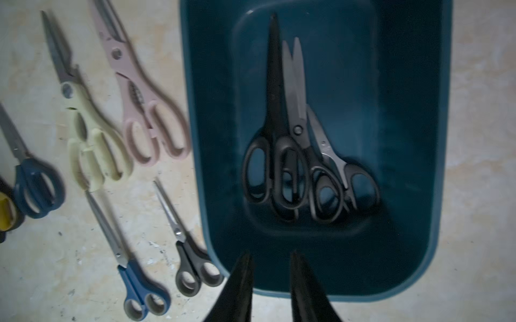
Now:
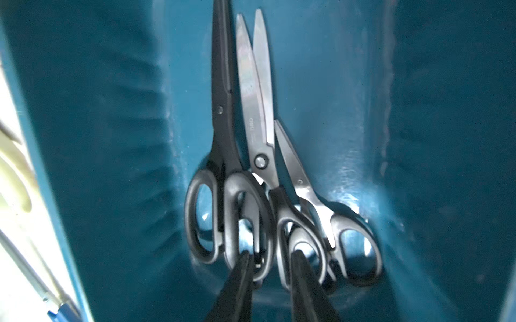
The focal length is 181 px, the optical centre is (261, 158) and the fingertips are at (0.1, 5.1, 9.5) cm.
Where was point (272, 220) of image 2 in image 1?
[306, 168]
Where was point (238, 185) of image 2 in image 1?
[286, 143]
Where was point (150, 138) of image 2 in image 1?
[225, 117]
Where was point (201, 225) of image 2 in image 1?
[249, 183]
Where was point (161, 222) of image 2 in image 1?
[226, 176]
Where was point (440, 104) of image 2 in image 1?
[405, 88]
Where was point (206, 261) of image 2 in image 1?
[258, 202]
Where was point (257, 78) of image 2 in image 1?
[295, 78]
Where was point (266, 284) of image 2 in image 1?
[299, 223]
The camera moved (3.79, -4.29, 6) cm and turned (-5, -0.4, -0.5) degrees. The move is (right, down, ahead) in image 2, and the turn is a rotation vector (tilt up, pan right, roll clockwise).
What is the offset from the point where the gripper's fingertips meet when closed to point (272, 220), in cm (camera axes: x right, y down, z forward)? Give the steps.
In image 1: (306, 168)
Lens distortion: small
Corrected for the turn = (306, 168) rotated by (5, 0.4, 0.5) degrees = (307, 153)
Shift in y = 153 - 220 = -67 px
Pixels from centre = 153 - 158 = -5 px
Depth = (focal length × move down - pixels from centre × move ahead) / shift = (181 × (-4.29) - (-5) × 6) / (-67) = (-776.49 - (-30)) / (-67) = -746.49 / (-67) = 11.1 cm
Right of the camera ≈ 0.7 cm
Down from the camera ≈ 3.6 cm
From the fingertips = (right, down, depth) - fingertips = (0.7, 3.6, 11.1) - (0.1, 5.1, 9.5) = (0.6, -1.5, 1.6) cm
Between the fingers? no
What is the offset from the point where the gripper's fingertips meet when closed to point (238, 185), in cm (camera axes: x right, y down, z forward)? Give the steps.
In image 1: (286, 143)
Lens distortion: small
Corrected for the turn = (286, 143) rotated by (5, 0.4, 0.5) degrees = (288, 127)
Shift in y = 127 - 185 = -58 px
Pixels from centre = 127 - 158 = -31 px
Depth = (focal length × move down - pixels from centre × move ahead) / shift = (181 × (-4.29) - (-31) × 6) / (-58) = (-776.49 - (-186)) / (-58) = -590.49 / (-58) = 10.2 cm
Right of the camera = (x - centre x) × depth / focal length = (238 - 261) × 10.2 / 181 = -1.3 cm
Down from the camera = (y - centre y) × depth / focal length = (185 - 158) × 10.2 / 181 = 1.5 cm
From the fingertips = (right, down, depth) - fingertips = (-1.3, 1.5, 10.2) - (0.1, 5.1, 9.5) = (-1.4, -3.6, 0.7) cm
Between the fingers? no
